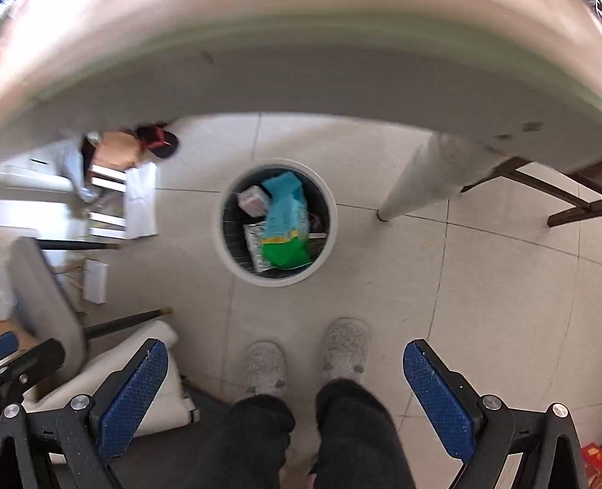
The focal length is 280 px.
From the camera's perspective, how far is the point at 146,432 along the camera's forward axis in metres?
0.510

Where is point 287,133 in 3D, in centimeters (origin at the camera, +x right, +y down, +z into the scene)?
(-3.8, -33.4, 81.1)

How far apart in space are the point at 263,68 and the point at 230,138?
0.782m

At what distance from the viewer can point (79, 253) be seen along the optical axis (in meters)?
0.887

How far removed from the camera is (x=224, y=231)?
1.848 ft

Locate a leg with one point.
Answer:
(419, 177)

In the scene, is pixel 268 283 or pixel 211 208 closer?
pixel 268 283

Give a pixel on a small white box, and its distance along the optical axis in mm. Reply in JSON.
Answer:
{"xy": [254, 199], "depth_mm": 571}

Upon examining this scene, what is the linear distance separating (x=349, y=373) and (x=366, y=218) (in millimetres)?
409

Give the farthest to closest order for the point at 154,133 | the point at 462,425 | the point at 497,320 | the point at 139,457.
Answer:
the point at 154,133 > the point at 497,320 > the point at 139,457 > the point at 462,425

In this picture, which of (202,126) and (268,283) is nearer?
(268,283)

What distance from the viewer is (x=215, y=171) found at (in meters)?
0.840

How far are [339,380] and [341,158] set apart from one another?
23.38 inches

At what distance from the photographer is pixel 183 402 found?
624 millimetres

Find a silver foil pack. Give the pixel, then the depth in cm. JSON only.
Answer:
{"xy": [255, 242], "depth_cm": 58.5}

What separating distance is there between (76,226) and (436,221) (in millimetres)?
1270

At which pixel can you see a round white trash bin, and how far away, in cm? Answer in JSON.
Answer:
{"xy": [220, 242], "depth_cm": 54.7}

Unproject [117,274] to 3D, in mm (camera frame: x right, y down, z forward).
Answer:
(-669, 103, 880)

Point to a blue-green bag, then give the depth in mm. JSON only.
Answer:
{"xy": [284, 223], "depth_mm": 539}

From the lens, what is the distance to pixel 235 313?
799mm

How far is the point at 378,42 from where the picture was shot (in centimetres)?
9.4

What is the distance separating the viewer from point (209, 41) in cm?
10.3
